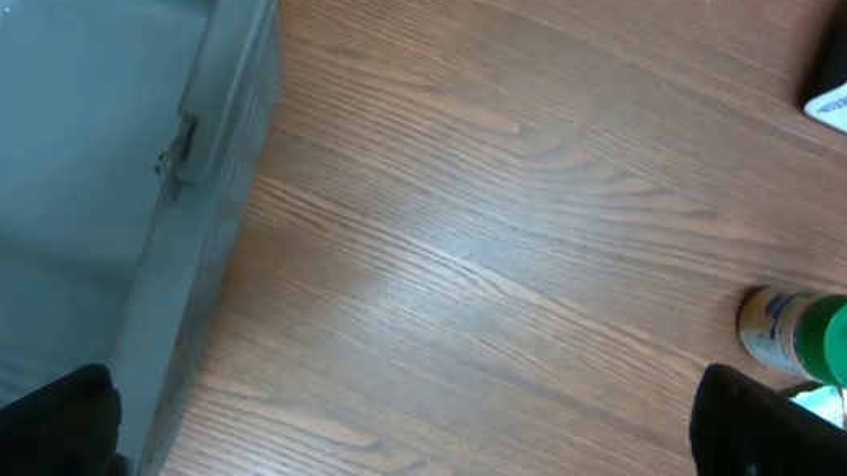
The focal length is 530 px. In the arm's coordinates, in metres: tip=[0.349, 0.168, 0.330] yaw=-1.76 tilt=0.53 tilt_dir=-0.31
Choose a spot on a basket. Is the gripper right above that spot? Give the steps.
Basket: pixel (67, 43)
Going straight down, the gripper lands at: (348, 278)
Error right in the image ≈ -0.220 m
Error up in the image ≈ 0.179 m
Image right, in the arm's axes = (cos(yaw), sin(yaw)) = (cos(-1.76), sin(-1.76)) = (-0.188, -0.982)
Image up, in the arm's axes = (-sin(yaw), cos(yaw)) = (0.982, -0.188)
Move = error right × image right + error up × image up = -0.220 × (-0.188, -0.982) + 0.179 × (0.982, -0.188) = (0.217, 0.182) m
Goal = tip + move = (0.349, 0.168) + (0.217, 0.182) = (0.566, 0.350) m
Length of the move = √(0.217² + 0.182²) = 0.283 m
Lined up (within 0.02 m)? 0.283 ≥ 0.02, so no
